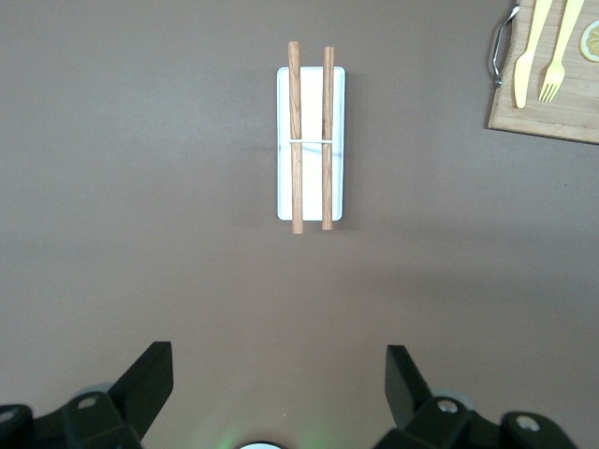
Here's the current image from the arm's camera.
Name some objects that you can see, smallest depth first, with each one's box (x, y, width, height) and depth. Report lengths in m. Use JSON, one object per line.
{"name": "brown wooden stick", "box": [288, 41, 15, 193], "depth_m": 0.441}
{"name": "brown wooden stick", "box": [322, 47, 12, 183], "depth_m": 0.464}
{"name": "yellow fork", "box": [539, 0, 45, 102], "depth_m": 0.532}
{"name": "yellow knife", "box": [514, 0, 38, 109], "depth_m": 0.535}
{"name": "wooden serving tray", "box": [489, 0, 110, 143], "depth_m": 0.548}
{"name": "white rectangular tray", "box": [277, 66, 68, 155], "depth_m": 0.564}

